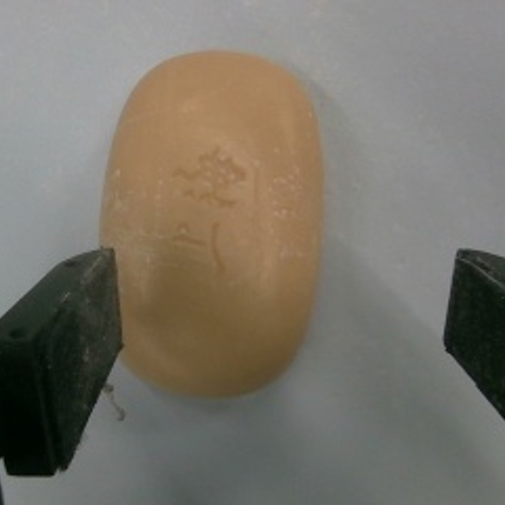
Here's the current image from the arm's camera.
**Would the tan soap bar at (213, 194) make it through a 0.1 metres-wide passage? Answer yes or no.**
Yes

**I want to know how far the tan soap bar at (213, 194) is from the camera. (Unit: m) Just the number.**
0.108

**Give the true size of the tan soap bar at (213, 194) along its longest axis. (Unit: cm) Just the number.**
8.6

